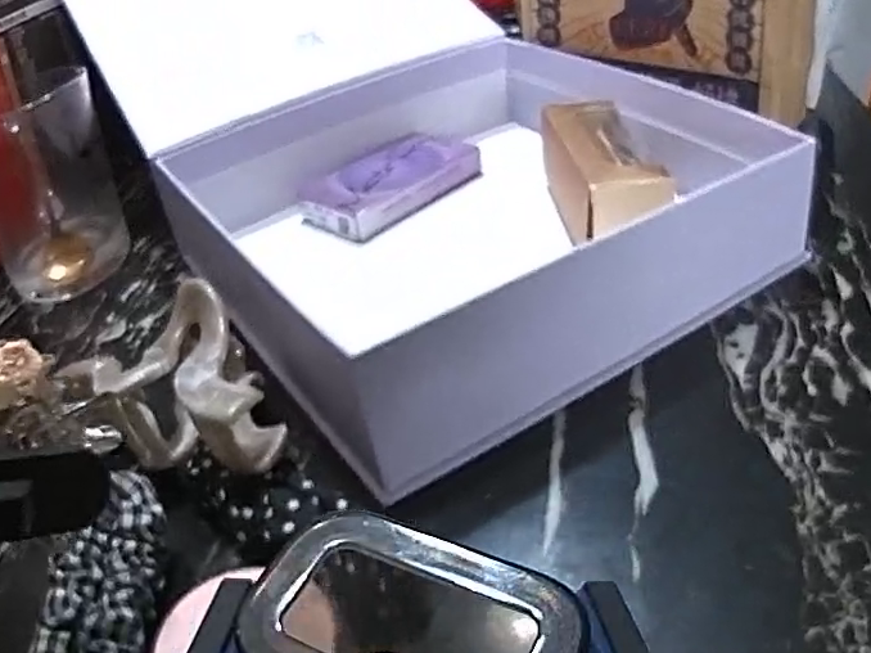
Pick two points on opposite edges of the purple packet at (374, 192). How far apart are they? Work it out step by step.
Real size: about 9.6 cm
Edges: (311, 224), (473, 145)
Size in pixels = sqrt((473 - 311)^2 + (224 - 145)^2) = 180 px
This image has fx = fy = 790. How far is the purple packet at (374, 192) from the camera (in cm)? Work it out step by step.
Depth = focal length * real size / size in pixels = 790 * 9.6 / 180 = 42.1 cm
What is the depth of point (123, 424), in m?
0.26
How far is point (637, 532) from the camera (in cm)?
22.9
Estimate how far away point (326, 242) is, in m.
0.39
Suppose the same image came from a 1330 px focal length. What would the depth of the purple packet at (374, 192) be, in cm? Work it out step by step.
Depth = focal length * real size / size in pixels = 1330 * 9.6 / 180 = 70.9 cm
